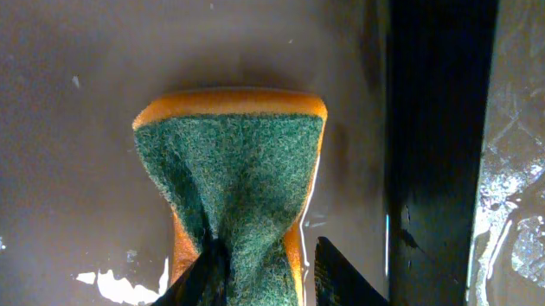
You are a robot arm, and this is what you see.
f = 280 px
Give me the range from the camera to the spot at (410, 183). Round it. Spell it out. Answer: Nine centimetres
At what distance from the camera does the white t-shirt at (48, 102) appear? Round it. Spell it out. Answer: White t-shirt not found
Find the distance between the sponge at (234, 171) and the camera. Round it. Spell it out. Answer: Nine centimetres
